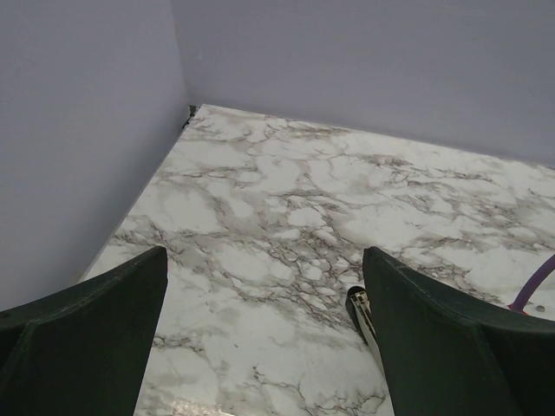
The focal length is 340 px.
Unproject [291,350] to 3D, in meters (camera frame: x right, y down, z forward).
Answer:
(0.014, 0.162, 0.396)

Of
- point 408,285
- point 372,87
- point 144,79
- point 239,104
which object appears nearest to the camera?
point 408,285

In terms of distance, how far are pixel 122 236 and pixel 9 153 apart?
0.179 metres

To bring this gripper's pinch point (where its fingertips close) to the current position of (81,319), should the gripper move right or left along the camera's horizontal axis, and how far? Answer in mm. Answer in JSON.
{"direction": "left", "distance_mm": 43}

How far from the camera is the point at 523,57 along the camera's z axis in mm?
535

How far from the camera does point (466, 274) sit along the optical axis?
47.6 centimetres

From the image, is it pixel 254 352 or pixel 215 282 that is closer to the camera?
pixel 254 352

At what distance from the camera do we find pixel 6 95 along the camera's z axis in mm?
333

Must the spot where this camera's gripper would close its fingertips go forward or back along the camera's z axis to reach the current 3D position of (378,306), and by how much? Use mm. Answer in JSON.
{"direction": "back", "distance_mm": 23}

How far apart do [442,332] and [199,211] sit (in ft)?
1.566

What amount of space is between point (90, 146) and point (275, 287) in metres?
0.314

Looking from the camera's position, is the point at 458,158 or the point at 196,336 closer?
the point at 196,336

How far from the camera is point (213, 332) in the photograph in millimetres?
405

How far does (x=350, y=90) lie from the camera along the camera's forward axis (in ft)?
2.088

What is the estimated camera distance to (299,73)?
633 millimetres

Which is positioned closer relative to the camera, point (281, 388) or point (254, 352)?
point (281, 388)

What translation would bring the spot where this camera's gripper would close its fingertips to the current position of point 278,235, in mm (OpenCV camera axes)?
(5, 16, 355)

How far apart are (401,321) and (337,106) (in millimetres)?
614

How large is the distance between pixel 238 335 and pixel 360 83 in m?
0.485

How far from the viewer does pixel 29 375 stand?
66 millimetres

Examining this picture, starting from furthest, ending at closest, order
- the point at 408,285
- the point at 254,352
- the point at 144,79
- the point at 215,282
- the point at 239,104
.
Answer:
the point at 239,104
the point at 144,79
the point at 215,282
the point at 254,352
the point at 408,285

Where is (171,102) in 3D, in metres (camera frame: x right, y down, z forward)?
(-0.210, -0.211, 0.653)

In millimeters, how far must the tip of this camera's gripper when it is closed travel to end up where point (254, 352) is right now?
284

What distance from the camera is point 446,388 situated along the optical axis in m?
0.076

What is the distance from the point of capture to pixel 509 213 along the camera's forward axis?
0.557 m

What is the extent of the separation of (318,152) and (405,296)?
549 millimetres

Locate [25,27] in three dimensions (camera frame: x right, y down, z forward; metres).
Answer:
(-0.257, -0.187, 0.340)
